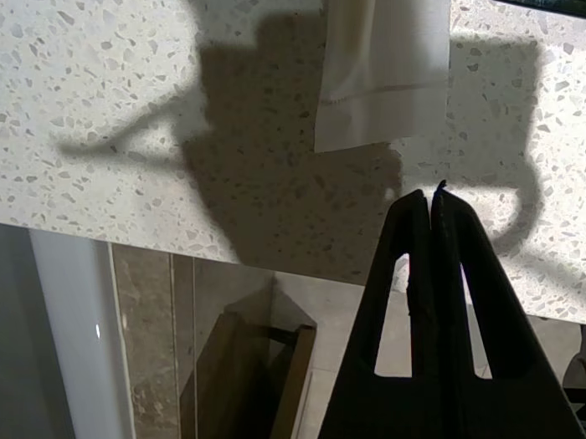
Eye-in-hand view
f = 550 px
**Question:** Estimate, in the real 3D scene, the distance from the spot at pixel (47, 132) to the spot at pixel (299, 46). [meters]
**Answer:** 0.109

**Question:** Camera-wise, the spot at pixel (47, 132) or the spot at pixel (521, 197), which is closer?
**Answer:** spot at pixel (521, 197)

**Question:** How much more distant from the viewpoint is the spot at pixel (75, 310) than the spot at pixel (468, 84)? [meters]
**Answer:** 0.442

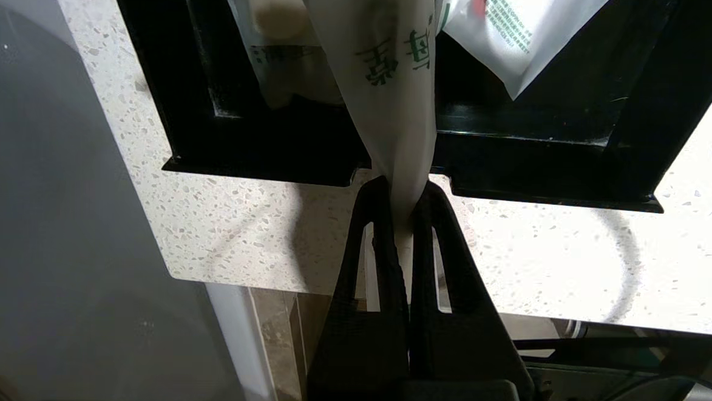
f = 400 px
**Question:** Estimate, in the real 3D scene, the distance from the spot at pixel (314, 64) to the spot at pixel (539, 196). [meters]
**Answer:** 0.107

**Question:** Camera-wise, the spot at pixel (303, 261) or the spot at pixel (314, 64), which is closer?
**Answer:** spot at pixel (314, 64)

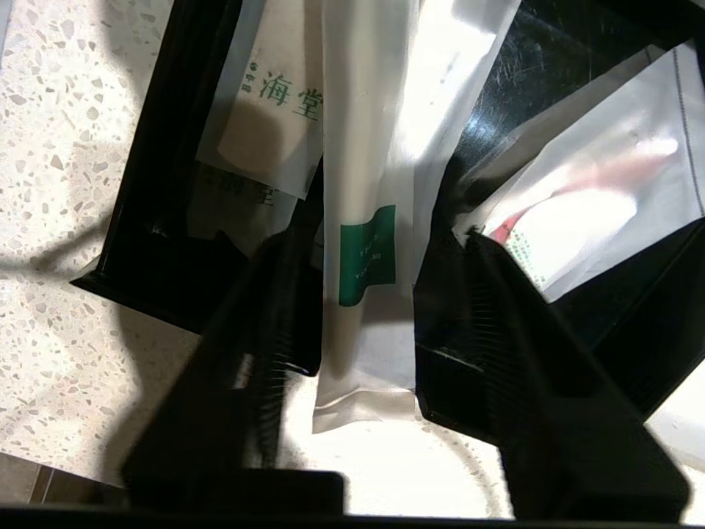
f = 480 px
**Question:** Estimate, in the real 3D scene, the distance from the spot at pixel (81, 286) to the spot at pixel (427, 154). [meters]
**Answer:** 0.119

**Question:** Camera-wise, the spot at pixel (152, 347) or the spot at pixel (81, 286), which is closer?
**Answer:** spot at pixel (81, 286)

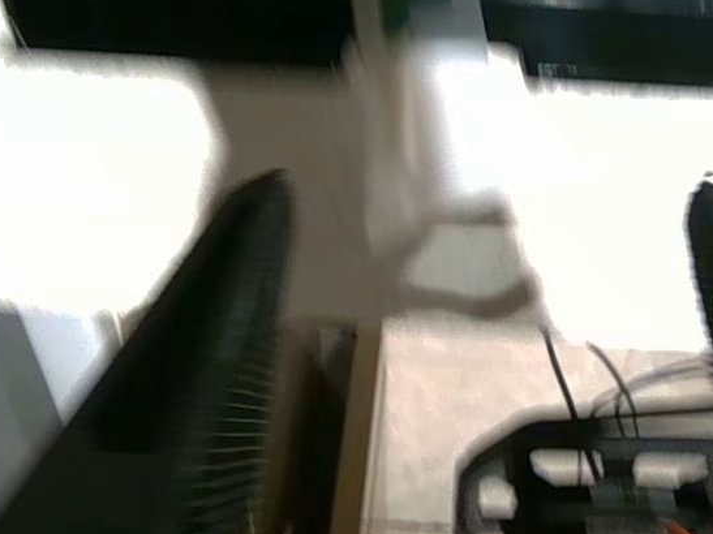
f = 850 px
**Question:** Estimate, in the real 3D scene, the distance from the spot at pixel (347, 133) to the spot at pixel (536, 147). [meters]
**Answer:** 0.060

